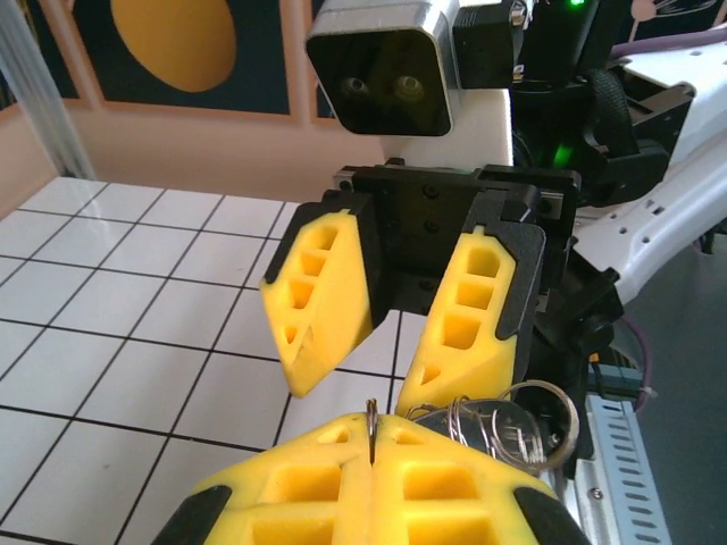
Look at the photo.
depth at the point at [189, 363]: 478 mm
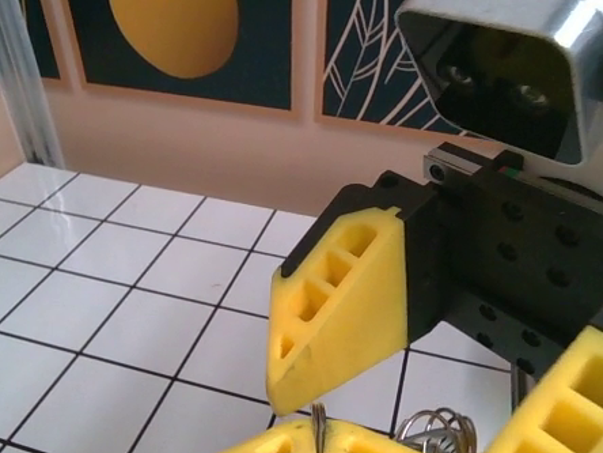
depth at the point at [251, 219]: 696 mm
